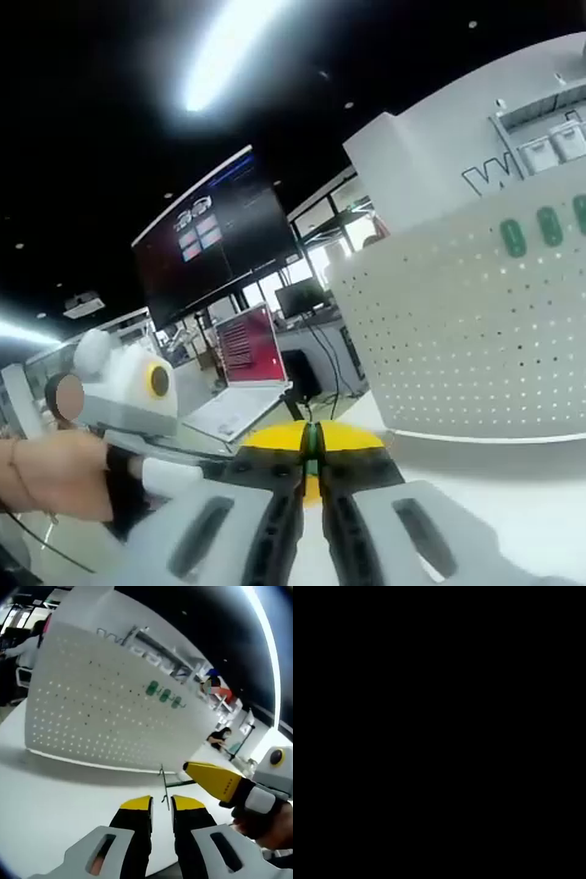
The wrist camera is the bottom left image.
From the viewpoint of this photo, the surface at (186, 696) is 16 inches away.
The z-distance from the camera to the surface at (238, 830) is 4 inches.
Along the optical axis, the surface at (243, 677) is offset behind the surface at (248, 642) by 49 inches.
